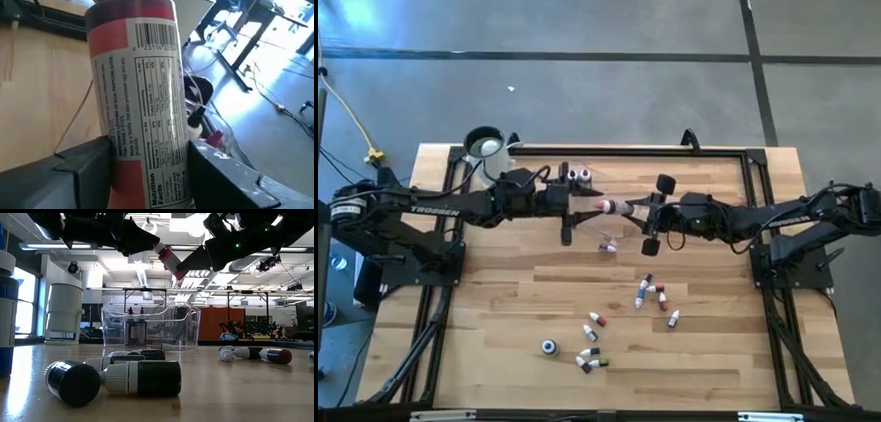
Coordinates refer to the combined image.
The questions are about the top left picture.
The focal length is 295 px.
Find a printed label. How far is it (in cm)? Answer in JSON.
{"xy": [133, 85], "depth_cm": 9.7}
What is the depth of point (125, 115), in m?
0.10
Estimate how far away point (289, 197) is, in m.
0.06
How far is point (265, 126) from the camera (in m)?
2.54
